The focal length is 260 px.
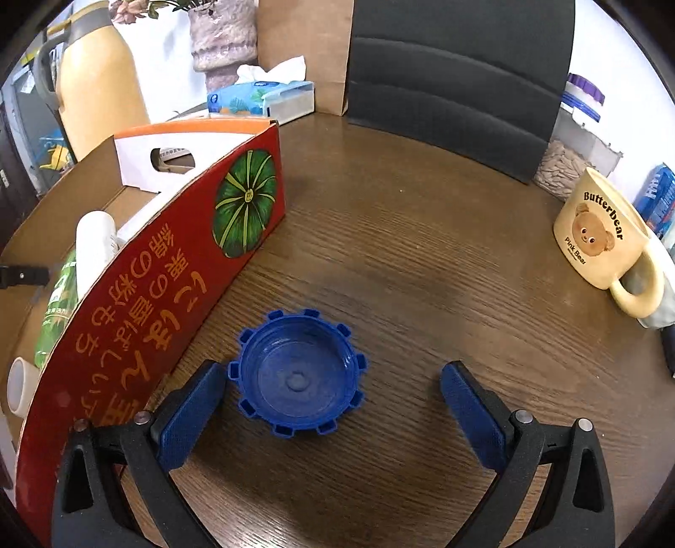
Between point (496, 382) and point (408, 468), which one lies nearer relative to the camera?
point (408, 468)

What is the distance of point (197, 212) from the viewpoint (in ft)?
0.313

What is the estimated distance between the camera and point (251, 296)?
13.9 cm

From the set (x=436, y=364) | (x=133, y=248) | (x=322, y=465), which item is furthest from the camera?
(x=436, y=364)

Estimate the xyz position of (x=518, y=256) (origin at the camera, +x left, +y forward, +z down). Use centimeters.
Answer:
(-14.2, 16.1, -2.3)

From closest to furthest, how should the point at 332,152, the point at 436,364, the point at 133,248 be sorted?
1. the point at 133,248
2. the point at 436,364
3. the point at 332,152

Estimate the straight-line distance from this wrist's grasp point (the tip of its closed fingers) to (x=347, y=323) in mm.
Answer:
19

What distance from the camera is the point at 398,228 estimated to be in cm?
17.2

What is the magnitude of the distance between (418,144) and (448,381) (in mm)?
269

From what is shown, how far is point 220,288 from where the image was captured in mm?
132

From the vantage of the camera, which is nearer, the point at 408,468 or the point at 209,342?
the point at 408,468

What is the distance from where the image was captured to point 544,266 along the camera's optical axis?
156 mm

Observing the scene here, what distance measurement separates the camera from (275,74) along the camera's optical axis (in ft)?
0.951

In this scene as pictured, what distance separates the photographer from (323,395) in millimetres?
98

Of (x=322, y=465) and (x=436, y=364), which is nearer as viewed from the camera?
(x=322, y=465)

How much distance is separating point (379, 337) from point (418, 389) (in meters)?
0.032

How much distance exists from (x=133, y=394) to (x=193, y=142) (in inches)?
6.59

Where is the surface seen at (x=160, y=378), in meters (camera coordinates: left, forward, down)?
(0.085, 0.101, 0.045)

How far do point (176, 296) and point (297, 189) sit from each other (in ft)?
0.444

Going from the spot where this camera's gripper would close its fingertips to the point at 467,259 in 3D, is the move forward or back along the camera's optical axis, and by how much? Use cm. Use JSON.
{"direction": "forward", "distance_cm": 2.8}

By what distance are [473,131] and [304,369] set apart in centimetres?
30.0

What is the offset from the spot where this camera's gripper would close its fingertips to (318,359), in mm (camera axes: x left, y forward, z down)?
(7, -23, -6)

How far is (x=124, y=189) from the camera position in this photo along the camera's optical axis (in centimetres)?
21.3

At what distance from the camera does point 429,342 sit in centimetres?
12.4

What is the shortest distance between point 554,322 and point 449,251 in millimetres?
93

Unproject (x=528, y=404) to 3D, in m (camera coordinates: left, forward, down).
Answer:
(-0.105, 0.100, 0.064)

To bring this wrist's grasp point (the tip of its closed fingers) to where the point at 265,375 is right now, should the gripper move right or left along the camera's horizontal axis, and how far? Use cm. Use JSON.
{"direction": "left", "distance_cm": 3.0}
